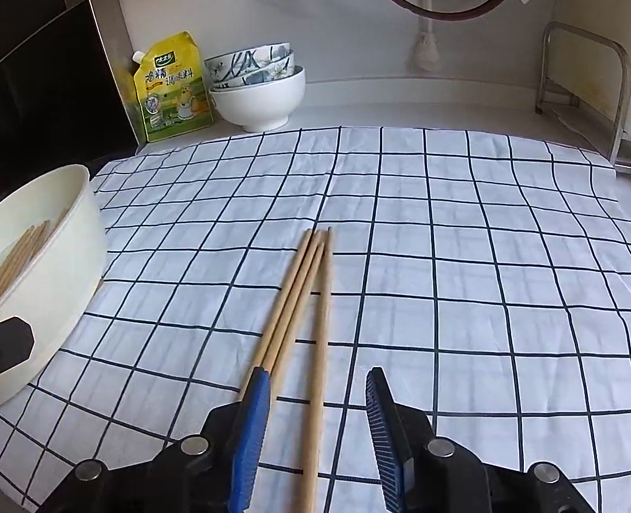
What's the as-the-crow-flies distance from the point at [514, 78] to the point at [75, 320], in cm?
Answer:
64.9 centimeters
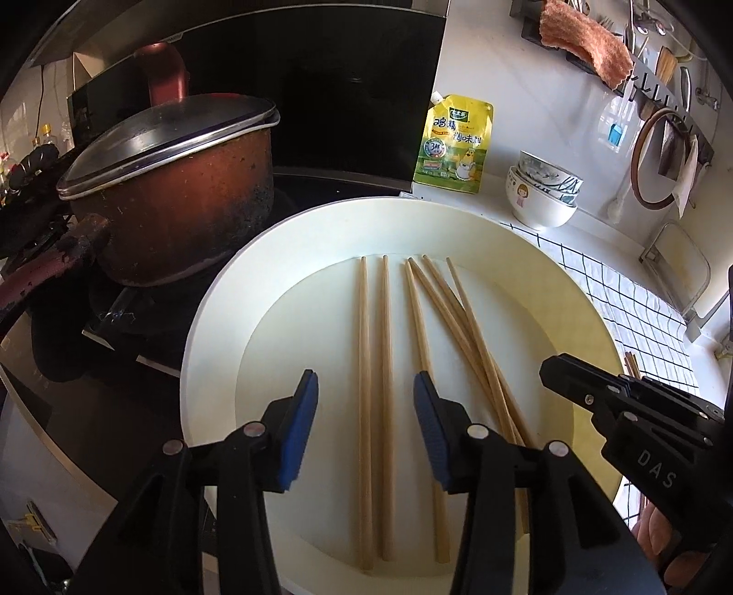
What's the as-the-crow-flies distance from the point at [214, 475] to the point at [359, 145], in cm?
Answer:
43.8 centimeters
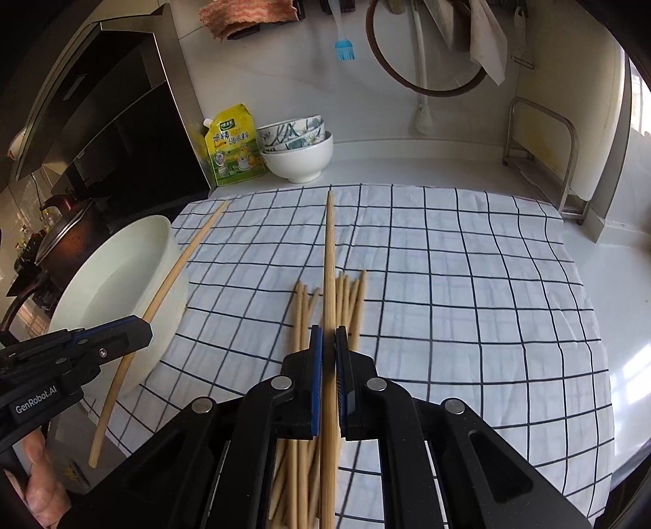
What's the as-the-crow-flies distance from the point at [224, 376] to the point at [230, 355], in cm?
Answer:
2.3 centimeters
